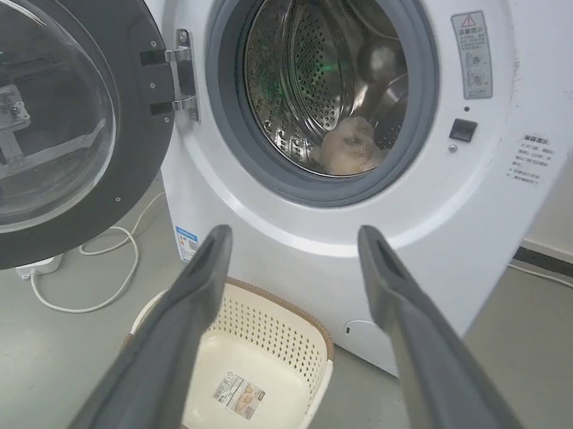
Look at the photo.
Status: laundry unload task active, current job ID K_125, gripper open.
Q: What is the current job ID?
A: The current job ID is K_125.
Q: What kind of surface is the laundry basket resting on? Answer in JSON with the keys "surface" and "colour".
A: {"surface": "floor", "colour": "grey"}
Q: What is the distance between the camera and pixel (166, 43)? Measure in cm. Answer in a sentence.
A: Pixel (166, 43) sits about 48.9 cm away.
Q: What's the camera depth reading for pixel (134, 90)? Measure in cm. Answer in a sentence.
A: That's 45.5 cm.
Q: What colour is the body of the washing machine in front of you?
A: White
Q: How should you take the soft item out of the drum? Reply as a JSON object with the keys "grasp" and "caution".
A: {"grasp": "reach through the open door, pinch a fold of the soft item and close the fingers gently", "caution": "avoid bumping the door rim or the metal drum while pulling it out"}
Q: For pixel (530, 379) and pixel (420, 149), how much farther from the camera is the first? Measure in cm. Tell me briefly.
A: 22.8 cm.
